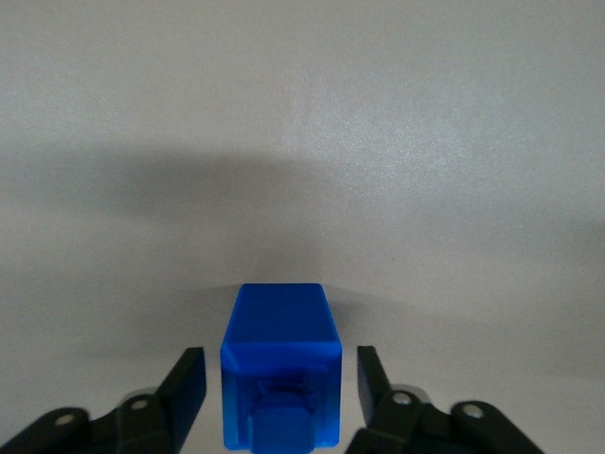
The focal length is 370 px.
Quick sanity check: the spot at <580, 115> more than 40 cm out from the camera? No
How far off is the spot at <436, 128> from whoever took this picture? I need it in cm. Around 18.7 cm.
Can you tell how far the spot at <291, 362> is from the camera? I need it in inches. 5.3 in, roughly.
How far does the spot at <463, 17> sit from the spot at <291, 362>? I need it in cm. It's about 18.1 cm.
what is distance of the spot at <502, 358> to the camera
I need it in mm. Maybe 209 mm.
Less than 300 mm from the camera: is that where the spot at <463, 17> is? Yes
